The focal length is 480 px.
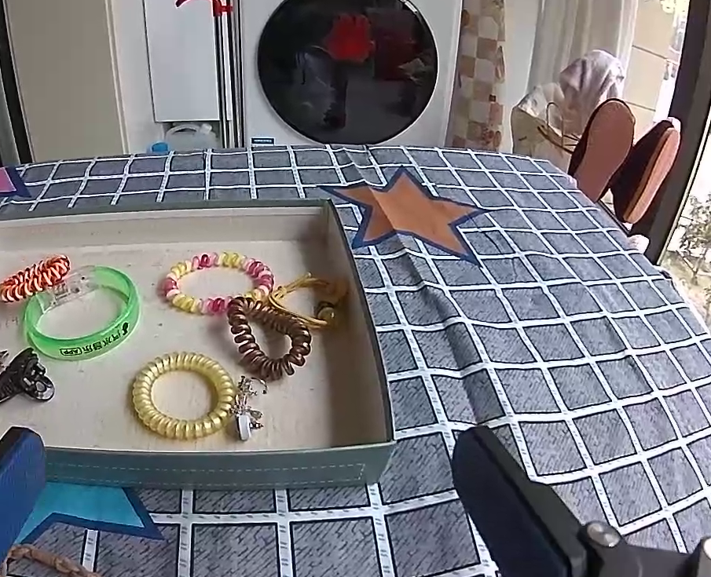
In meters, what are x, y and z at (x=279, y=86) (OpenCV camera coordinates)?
(-0.188, -0.551, 1.227)

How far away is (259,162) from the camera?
47.5 cm

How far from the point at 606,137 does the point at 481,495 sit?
94.1cm

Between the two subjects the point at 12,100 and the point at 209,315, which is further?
the point at 12,100

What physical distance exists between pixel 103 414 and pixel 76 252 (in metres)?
0.164

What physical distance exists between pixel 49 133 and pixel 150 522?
3.610 ft

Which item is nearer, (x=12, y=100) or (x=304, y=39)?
(x=12, y=100)

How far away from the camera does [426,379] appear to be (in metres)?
0.267

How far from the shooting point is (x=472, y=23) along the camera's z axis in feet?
4.059

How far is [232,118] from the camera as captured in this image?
3.881ft

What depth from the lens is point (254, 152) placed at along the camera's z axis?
49.1 centimetres

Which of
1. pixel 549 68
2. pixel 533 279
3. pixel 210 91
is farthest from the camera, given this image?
pixel 210 91

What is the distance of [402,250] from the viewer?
36.7cm

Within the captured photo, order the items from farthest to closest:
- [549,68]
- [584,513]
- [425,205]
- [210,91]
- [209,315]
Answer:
[210,91] > [549,68] > [425,205] > [209,315] > [584,513]

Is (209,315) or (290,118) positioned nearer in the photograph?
(209,315)

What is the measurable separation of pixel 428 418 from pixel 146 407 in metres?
0.145

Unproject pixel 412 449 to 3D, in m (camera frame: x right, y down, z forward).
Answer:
(0.031, 0.079, 0.231)

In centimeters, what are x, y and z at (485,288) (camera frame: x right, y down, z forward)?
(9.6, 0.0, 34.7)

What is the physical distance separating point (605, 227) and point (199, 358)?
41.3cm

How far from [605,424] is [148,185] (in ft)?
1.404

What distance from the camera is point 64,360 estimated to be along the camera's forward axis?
24.0cm

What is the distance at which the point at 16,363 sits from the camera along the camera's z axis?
21.4cm

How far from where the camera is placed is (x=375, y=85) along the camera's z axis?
1.257 meters
